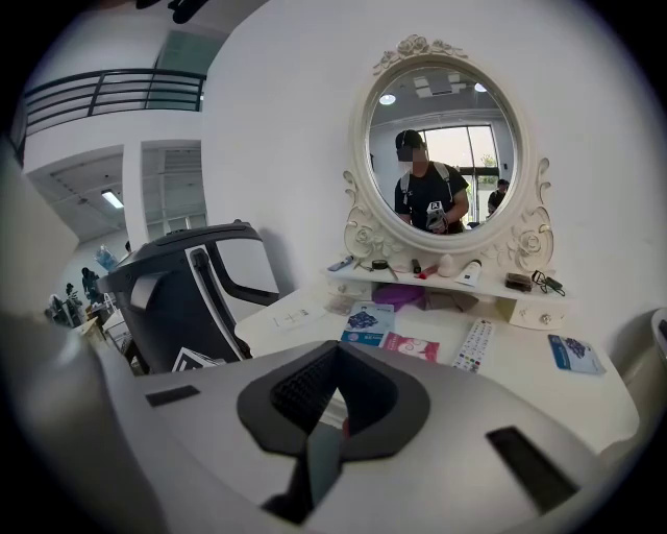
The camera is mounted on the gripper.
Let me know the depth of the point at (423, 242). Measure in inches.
16.6 in.
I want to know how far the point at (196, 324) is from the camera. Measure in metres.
Maybe 0.414 m.
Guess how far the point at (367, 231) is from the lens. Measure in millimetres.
About 510 mm.
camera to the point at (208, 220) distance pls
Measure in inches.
Roughly 60.8 in.
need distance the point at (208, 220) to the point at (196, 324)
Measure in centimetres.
About 171.6 cm.
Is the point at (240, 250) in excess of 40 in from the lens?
no
